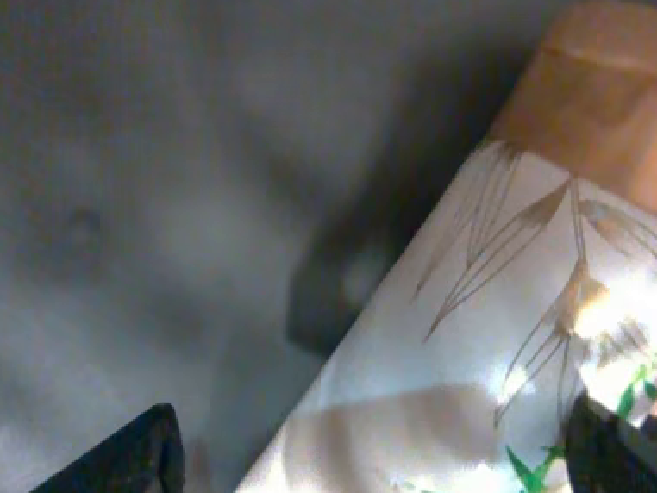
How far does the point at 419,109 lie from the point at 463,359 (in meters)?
0.055

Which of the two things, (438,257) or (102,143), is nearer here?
(438,257)

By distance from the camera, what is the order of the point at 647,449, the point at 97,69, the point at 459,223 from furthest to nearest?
the point at 97,69, the point at 459,223, the point at 647,449

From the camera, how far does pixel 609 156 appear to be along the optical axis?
0.253 ft

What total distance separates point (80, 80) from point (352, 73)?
0.174ft

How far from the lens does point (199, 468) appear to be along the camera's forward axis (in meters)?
0.128

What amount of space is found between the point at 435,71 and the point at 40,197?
3.29 inches

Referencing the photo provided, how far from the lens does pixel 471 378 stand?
0.281ft

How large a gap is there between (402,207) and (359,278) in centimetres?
1.8

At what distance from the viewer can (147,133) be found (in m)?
0.114

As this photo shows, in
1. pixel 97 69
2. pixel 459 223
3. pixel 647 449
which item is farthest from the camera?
pixel 97 69

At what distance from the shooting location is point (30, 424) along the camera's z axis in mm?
125

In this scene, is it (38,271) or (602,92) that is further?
(38,271)

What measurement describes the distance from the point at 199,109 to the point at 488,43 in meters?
0.061

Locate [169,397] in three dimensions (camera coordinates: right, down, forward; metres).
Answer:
(-0.034, 0.032, 0.124)

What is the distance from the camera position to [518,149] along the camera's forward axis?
0.086 meters

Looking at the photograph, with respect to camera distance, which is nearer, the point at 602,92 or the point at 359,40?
the point at 602,92

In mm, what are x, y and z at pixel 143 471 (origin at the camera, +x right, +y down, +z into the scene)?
(-26, 32, 84)

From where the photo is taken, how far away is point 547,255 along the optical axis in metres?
0.081

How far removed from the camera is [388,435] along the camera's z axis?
3.65 inches

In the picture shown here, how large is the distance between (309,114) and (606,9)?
0.190 ft

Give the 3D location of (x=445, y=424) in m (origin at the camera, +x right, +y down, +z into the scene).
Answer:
(0.019, 0.028, 0.088)

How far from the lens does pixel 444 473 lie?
8.8 cm
